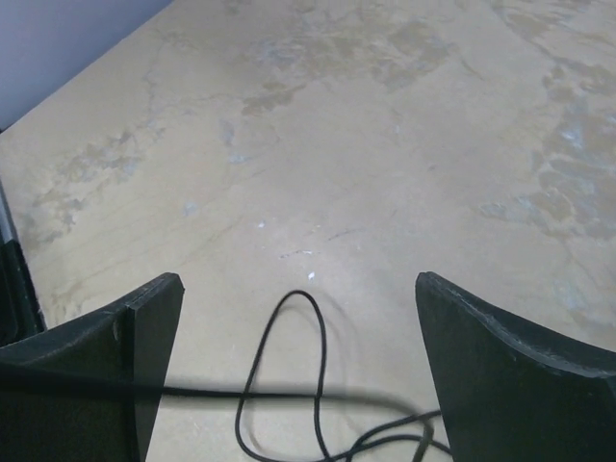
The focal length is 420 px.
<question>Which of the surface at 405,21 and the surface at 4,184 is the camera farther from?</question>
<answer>The surface at 4,184.</answer>
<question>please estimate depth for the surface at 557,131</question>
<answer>33.8 cm.</answer>
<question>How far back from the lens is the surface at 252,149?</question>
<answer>42.5 cm.</answer>
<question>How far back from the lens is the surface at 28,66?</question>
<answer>59.3 cm.</answer>
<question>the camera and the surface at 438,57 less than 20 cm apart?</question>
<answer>No.</answer>
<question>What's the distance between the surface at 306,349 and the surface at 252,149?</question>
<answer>21.1 cm.</answer>
